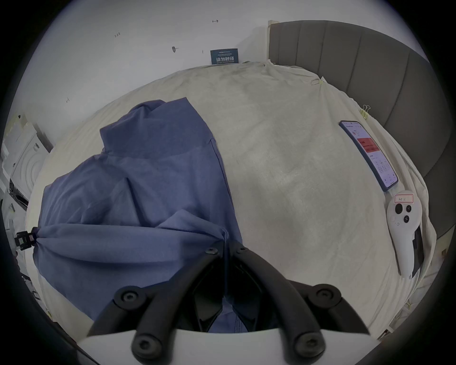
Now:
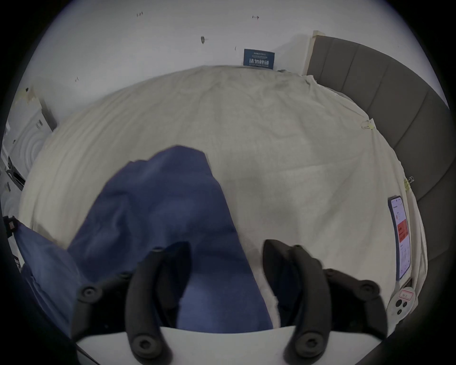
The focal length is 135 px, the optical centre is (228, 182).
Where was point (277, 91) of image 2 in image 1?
[233, 75]
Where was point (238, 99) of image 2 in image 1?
[200, 86]
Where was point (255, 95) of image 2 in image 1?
[213, 81]
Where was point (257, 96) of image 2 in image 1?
[215, 81]
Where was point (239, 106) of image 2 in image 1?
[200, 89]
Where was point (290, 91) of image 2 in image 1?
[244, 73]
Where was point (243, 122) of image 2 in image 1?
[201, 96]
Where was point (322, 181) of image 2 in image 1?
[255, 111]
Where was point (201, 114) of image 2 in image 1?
[173, 99]
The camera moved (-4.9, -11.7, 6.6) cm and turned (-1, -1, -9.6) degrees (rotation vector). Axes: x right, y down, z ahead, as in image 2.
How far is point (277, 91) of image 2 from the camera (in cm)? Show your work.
In image 1: (233, 75)
Lens distortion: too large to triangulate
Depth ≈ 29.4 cm
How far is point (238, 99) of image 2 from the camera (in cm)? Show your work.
In image 1: (200, 86)
Lens distortion: too large to triangulate
Depth ≈ 25.6 cm
